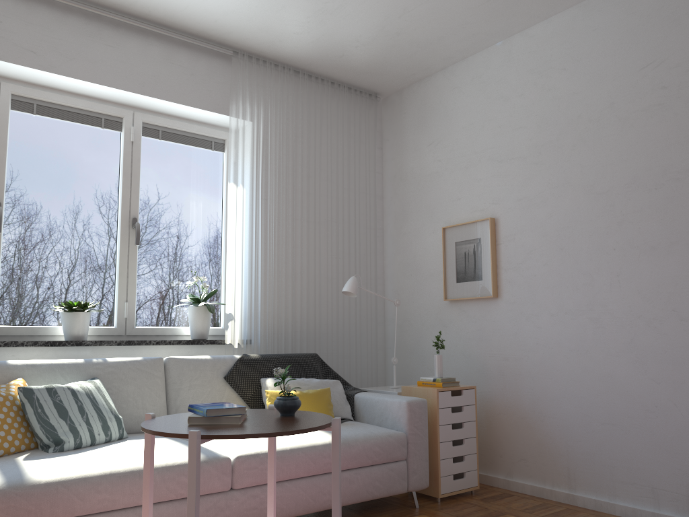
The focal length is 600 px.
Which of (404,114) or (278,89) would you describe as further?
(404,114)

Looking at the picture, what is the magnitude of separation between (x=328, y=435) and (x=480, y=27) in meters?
2.68

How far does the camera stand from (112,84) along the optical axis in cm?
360

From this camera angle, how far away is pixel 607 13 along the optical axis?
340 cm

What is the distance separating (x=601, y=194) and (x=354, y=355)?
2.03 m

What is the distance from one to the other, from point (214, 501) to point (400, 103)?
3.35 meters

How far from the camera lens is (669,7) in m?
3.13

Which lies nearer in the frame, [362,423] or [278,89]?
[362,423]

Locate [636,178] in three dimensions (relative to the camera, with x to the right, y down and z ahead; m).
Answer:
(1.57, -0.49, 3.21)

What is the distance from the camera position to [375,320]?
4567 mm

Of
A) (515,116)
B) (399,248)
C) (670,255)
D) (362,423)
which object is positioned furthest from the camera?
(399,248)

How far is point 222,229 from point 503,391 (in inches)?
86.6

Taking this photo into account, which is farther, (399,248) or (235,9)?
(399,248)

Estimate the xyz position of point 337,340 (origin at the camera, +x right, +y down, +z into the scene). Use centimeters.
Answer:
(-5, 52, 433)

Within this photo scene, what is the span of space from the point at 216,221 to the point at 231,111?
2.50 ft

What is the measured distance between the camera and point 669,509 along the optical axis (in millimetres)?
2963

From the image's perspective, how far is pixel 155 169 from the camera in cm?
397

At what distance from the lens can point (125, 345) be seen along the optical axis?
3.46 meters

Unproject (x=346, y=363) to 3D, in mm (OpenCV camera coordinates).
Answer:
(17, 692, 4384)

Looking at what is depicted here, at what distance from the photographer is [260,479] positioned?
268 cm

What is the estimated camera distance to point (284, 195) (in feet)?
13.7

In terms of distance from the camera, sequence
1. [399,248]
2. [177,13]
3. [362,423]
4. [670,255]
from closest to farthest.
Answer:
[670,255], [362,423], [177,13], [399,248]

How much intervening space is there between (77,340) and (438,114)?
2.89 m
